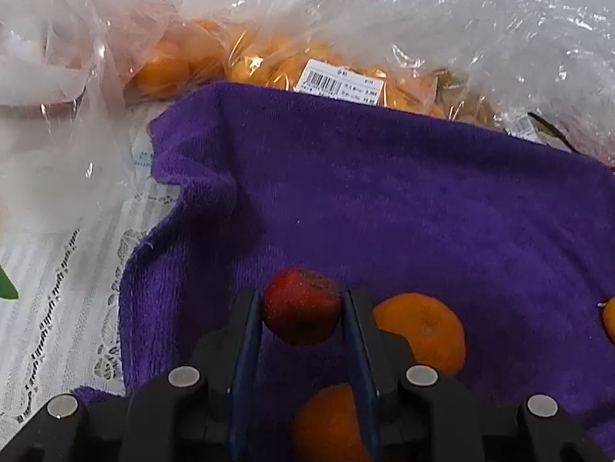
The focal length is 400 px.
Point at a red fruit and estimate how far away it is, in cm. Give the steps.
Position in the image: (301, 300)
Edge pixels: (263, 306), (340, 306)
Span in pixels = 340 − 263 = 77 px
Physical span ≈ 2.2 cm
Distance = focal length × physical span ÷ span in pixels = 400 × 2.2 ÷ 77 = 11.4 cm
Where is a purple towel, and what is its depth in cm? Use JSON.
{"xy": [523, 235], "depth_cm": 23.1}
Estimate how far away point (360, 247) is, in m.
0.19
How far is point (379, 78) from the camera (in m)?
0.28
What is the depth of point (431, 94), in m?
0.29
